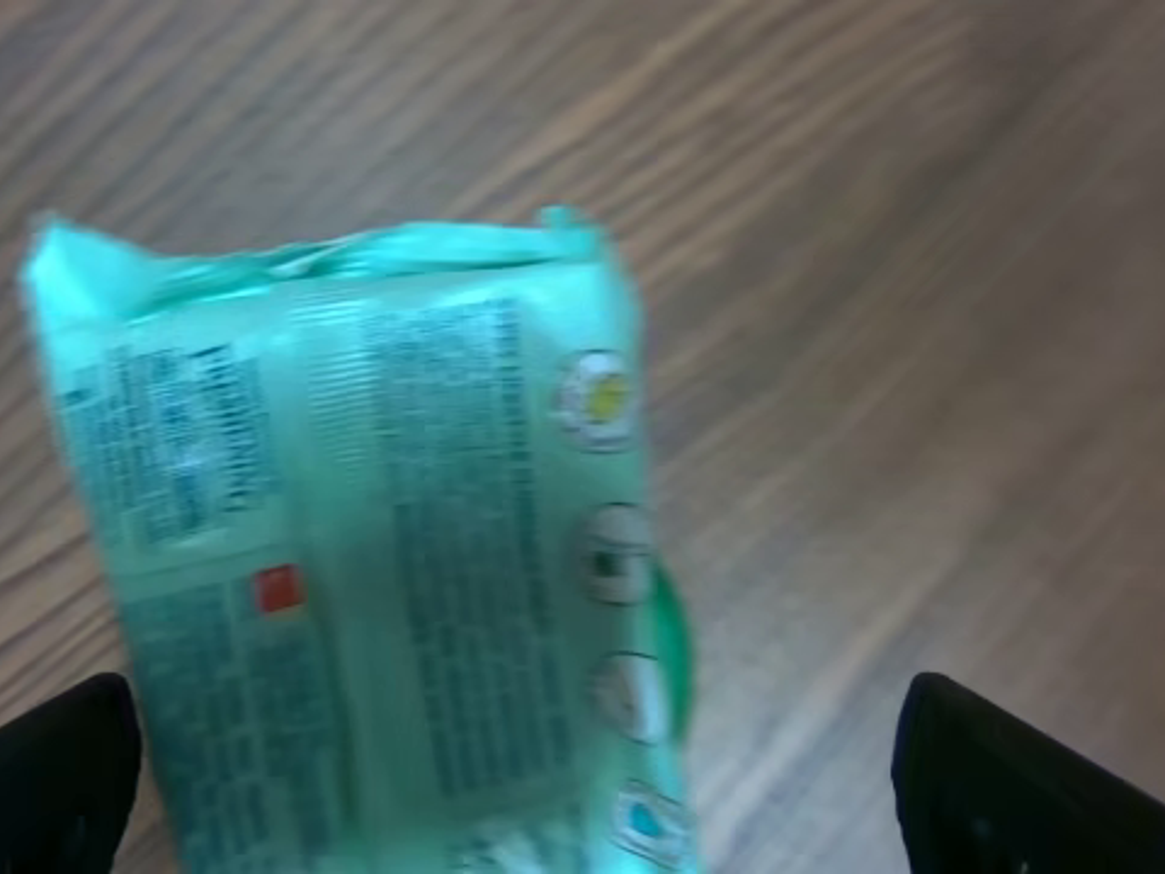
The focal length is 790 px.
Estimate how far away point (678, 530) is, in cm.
21.4
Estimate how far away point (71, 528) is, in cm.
19.0
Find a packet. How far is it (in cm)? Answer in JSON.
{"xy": [348, 421], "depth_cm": 9.2}
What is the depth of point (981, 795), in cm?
7.1
